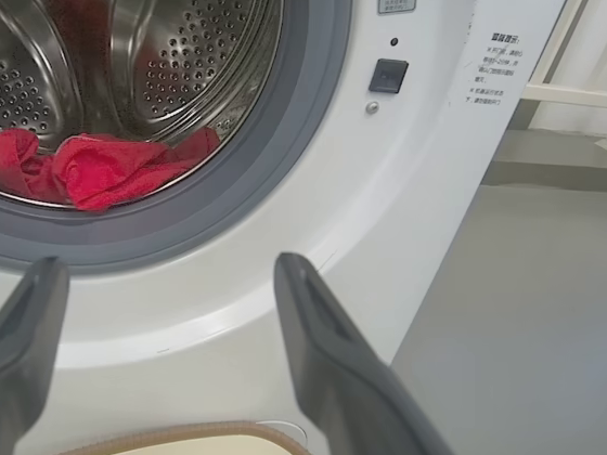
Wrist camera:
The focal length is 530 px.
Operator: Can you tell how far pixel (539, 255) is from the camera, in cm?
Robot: 127.5 centimeters
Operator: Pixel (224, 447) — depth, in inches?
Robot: 20.0 inches
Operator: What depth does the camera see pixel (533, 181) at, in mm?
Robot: 1558 millimeters
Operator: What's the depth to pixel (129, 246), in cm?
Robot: 38.5 centimeters
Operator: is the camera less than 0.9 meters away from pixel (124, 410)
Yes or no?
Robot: Yes
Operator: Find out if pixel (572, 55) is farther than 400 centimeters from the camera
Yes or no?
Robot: No
